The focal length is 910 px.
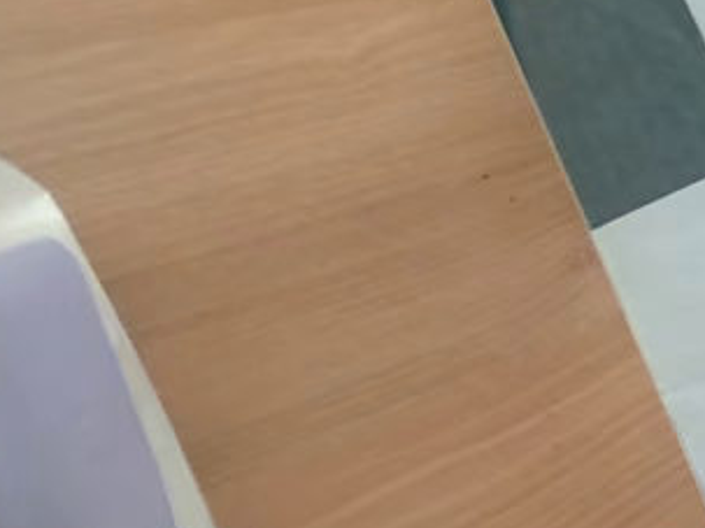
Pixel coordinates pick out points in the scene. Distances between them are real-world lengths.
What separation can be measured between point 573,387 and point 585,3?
163mm

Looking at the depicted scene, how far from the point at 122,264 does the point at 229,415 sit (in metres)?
0.064

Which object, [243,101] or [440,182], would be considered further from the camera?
[440,182]

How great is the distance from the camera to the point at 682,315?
39.1 cm

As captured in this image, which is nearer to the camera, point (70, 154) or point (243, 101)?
point (70, 154)

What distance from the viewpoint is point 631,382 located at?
1.302 ft

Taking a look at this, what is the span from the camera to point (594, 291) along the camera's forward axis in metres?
0.402

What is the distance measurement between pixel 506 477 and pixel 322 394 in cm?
8.4

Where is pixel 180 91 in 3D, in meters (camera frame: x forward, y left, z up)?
(0.337, 0.064, 0.063)

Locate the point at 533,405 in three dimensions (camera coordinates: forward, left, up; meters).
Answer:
(0.368, -0.074, -0.058)

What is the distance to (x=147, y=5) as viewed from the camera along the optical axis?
342 millimetres

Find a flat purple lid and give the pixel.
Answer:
[3, 438]

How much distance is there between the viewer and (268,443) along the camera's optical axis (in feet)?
1.021

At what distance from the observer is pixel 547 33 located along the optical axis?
40.9cm

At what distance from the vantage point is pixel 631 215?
1.305 feet

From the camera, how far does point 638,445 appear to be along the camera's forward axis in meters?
0.388

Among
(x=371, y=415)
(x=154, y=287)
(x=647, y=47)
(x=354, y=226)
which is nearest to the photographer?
(x=154, y=287)
